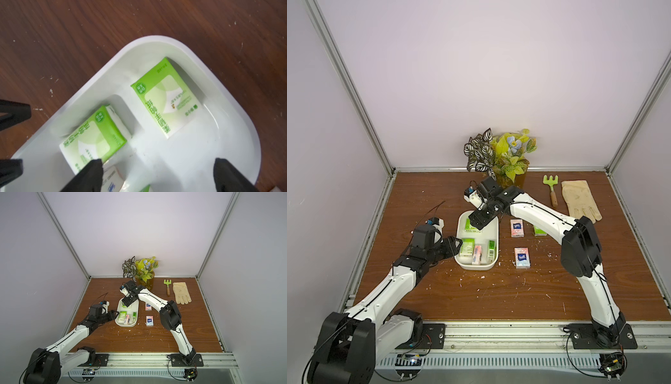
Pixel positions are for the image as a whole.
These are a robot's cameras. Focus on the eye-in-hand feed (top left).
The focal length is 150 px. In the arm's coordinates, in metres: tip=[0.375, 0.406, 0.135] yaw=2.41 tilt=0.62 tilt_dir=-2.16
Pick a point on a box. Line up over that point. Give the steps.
Box: pixel (236, 116)
Going straight down, the gripper lands at: (163, 136)
Gap right in the picture ≈ 0.068 m
Gap up in the picture ≈ 0.027 m
Picture right, in the arm's axes = (cos(yaw), sin(yaw)) = (cos(2.41), sin(2.41)) = (-0.744, 0.668)
Picture up, in the arm's axes = (-sin(yaw), cos(yaw)) = (-0.668, -0.744)
Move = gap right × picture right + gap up × picture up = 0.068 × (-0.744, 0.668) + 0.027 × (-0.668, -0.744) = (-0.069, 0.025) m
Goal = tip + move = (0.375, 0.406) + (-0.069, 0.025) = (0.306, 0.431) m
Length of the move = √((-0.069)² + 0.025²) = 0.073 m
Lined up to begin with (within 0.02 m)? 0.073 ≥ 0.02, so no
